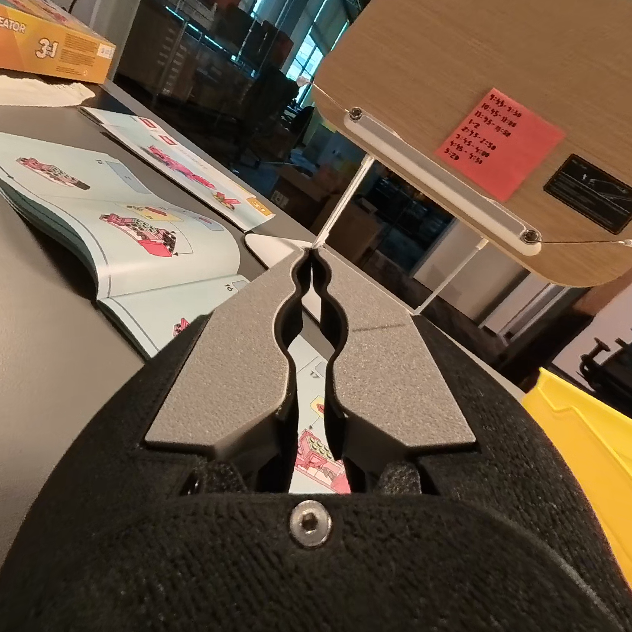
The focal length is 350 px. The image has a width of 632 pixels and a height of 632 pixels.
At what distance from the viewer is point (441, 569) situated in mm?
49

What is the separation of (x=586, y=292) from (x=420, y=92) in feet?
8.739

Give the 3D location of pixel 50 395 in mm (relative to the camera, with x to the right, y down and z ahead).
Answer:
(-109, 31, 146)

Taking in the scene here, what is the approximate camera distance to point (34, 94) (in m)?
0.320

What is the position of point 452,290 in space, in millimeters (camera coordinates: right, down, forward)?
(1533, -306, 3939)

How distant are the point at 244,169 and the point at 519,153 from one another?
358.0 cm

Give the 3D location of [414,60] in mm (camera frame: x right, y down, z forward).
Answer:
(96, -249, 316)

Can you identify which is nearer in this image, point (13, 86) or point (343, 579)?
point (343, 579)

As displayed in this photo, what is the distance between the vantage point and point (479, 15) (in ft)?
0.992

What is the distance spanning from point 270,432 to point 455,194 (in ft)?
0.972

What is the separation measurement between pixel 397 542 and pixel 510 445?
0.099 feet

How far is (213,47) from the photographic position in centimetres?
329.3

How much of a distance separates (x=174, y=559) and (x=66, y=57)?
0.571m

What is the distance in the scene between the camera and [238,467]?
0.071 metres

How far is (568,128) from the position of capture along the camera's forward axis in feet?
0.956

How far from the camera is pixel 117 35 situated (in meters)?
2.694

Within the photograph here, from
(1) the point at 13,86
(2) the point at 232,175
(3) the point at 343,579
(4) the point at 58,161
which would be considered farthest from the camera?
(2) the point at 232,175

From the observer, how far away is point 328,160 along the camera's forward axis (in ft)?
14.138

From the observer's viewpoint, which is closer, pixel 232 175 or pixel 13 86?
pixel 13 86

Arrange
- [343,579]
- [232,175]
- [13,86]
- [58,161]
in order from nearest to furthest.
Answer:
[343,579] < [58,161] < [13,86] < [232,175]

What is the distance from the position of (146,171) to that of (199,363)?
1.158 ft

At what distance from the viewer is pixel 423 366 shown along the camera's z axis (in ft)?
0.269
